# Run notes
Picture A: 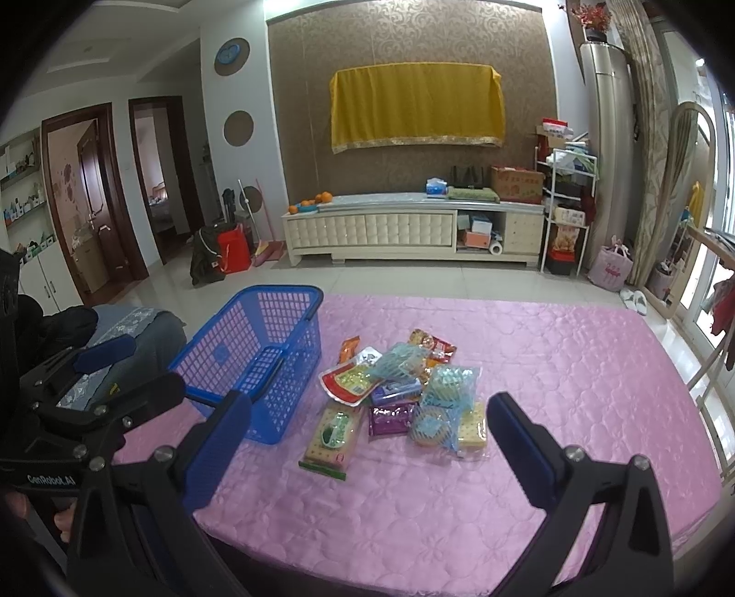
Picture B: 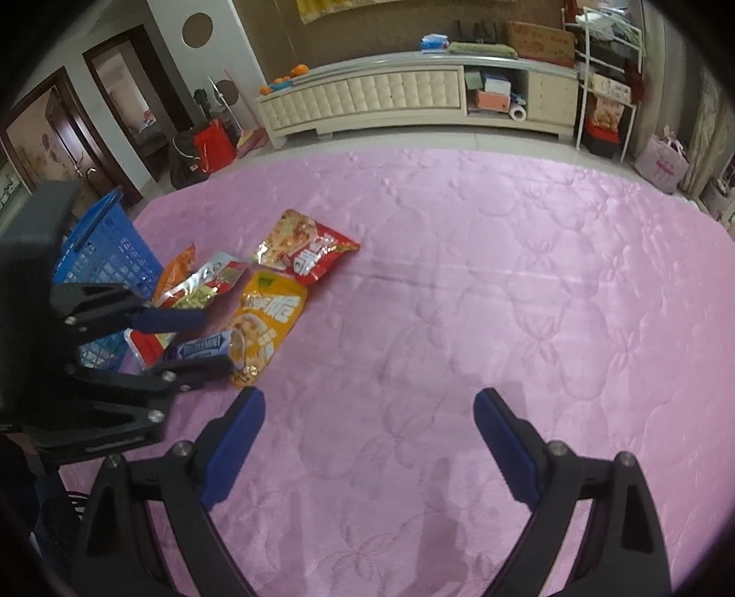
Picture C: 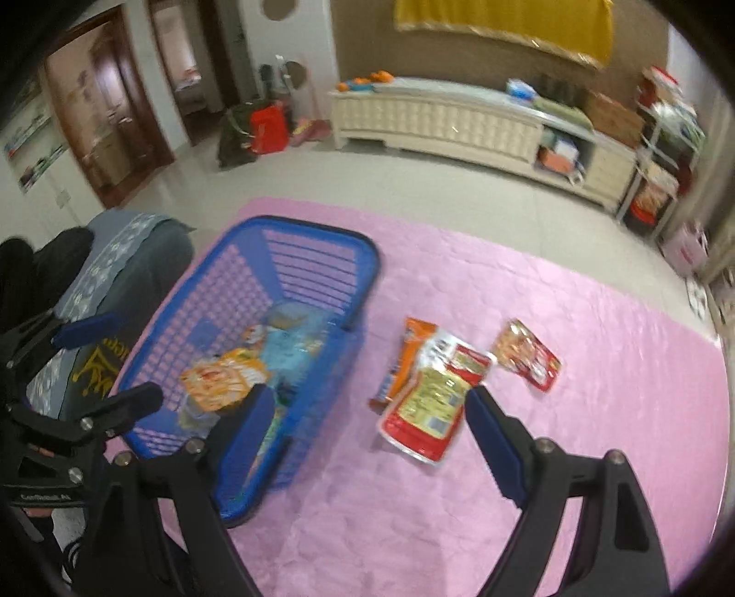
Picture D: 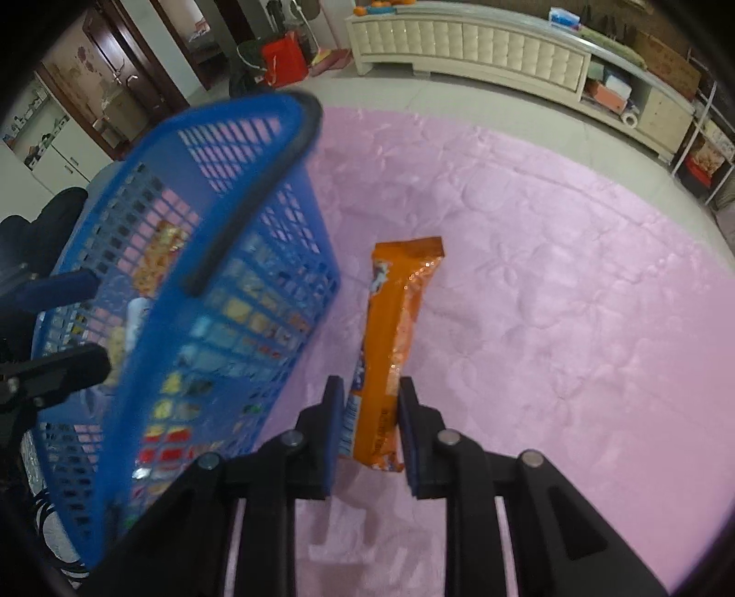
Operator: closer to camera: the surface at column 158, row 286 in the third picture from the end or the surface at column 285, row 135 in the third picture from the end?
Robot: the surface at column 158, row 286 in the third picture from the end
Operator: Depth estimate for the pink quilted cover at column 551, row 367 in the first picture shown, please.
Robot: About 40 centimetres from the camera.
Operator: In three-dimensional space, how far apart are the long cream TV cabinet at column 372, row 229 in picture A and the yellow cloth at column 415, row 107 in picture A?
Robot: Around 85 centimetres, point to point.
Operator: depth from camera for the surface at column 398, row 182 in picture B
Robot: Maybe 26 centimetres.
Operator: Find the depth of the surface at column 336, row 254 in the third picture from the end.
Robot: Somewhere near 22 centimetres.
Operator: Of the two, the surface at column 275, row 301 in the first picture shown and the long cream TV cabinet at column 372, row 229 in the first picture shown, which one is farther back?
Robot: My answer is the long cream TV cabinet at column 372, row 229 in the first picture shown.
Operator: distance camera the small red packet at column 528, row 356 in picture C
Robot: Its depth is about 27 centimetres.
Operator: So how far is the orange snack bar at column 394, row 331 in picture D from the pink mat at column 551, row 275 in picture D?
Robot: 13 centimetres or so.
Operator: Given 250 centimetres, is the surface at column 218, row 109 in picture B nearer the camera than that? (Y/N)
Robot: Y
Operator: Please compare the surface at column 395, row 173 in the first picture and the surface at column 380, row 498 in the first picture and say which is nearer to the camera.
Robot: The surface at column 380, row 498 in the first picture is closer to the camera.
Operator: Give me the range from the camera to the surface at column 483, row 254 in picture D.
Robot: The surface at column 483, row 254 in picture D sits about 18 centimetres away.
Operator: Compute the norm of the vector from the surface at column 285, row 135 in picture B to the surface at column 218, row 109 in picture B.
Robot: Best guess: 61 centimetres.
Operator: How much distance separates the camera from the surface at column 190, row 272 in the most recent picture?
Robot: The surface at column 190, row 272 in the most recent picture sits about 7 centimetres away.
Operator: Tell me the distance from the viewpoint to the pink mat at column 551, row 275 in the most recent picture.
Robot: Depth: 16 centimetres.
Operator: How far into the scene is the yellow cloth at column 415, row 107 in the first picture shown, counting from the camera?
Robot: About 138 centimetres.
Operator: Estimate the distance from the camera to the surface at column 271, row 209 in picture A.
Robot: About 193 centimetres from the camera.
